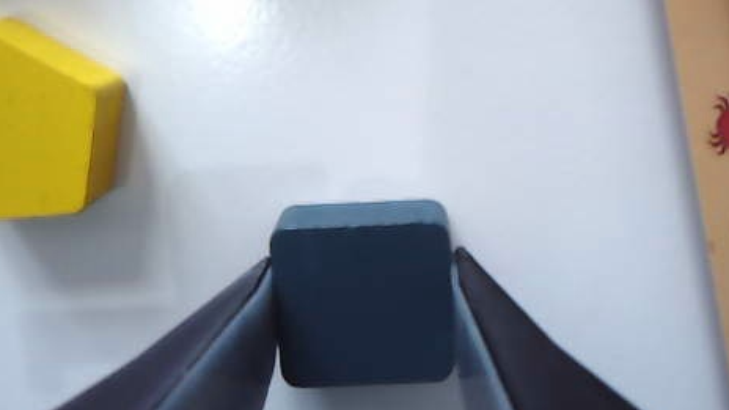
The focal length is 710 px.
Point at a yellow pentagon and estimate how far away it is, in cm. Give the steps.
Location: (10, 120)
Edge pixels: (11, 19), (11, 219)
Apparent size = 219 − 19 = 200 px
Real size ≈ 3.2 cm
Depth = focal length × real size / apparent size = 710 × 3.2 / 200 = 11.4 cm
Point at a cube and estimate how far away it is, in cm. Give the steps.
Location: (363, 292)
Edge pixels: (359, 204), (367, 384)
Apparent size = √((367 − 359)² + (384 − 204)²) = 180 px
Real size ≈ 2.9 cm
Depth = focal length × real size / apparent size = 710 × 2.9 / 180 = 11.4 cm
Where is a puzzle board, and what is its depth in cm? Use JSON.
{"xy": [688, 87], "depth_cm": 11.8}
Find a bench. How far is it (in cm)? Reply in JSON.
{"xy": [413, 8], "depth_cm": 11.6}
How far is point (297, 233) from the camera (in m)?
0.108
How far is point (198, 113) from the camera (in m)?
0.122
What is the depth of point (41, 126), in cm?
11.2
